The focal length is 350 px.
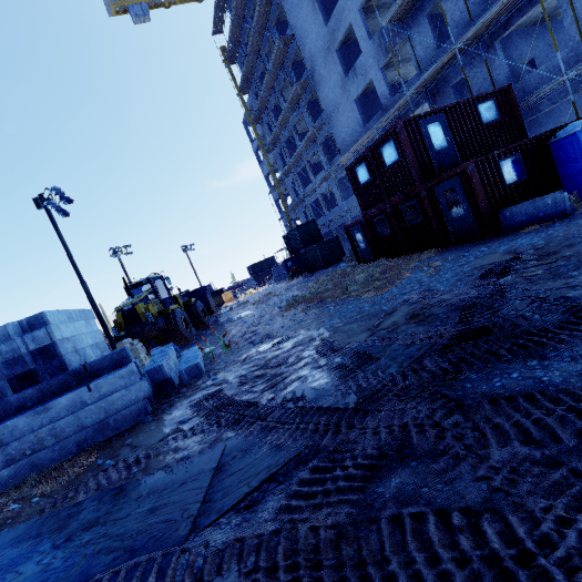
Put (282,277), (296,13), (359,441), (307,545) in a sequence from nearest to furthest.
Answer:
(307,545)
(359,441)
(296,13)
(282,277)

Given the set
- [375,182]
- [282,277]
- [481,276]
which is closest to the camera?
[481,276]

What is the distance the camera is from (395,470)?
294 cm

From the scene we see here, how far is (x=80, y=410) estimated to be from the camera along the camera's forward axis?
705cm

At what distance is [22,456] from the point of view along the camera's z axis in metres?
6.67

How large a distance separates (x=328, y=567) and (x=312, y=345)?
5.51 meters

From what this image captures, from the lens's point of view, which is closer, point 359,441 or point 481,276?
point 359,441

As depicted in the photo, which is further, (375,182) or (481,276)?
(375,182)

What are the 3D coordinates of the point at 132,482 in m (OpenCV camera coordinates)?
(-2.00, 2.43, 4.49)

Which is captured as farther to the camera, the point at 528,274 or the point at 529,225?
the point at 529,225

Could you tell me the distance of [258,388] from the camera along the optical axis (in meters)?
6.83

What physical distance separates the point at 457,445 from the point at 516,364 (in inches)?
59.7

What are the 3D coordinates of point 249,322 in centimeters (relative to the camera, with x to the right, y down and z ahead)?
(-189, 148, 1667)

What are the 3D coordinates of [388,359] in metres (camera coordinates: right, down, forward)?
(1.44, 1.01, 5.13)

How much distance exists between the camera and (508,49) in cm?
1770

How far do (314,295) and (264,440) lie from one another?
40.4ft

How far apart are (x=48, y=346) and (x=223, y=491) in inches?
275

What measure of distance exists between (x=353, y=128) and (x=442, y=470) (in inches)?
1231

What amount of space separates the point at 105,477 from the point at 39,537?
1107mm

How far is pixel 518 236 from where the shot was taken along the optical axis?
9.98 metres

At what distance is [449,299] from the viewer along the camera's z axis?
22.0 ft

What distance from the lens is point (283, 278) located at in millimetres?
51233

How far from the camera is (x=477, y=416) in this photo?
3.09m
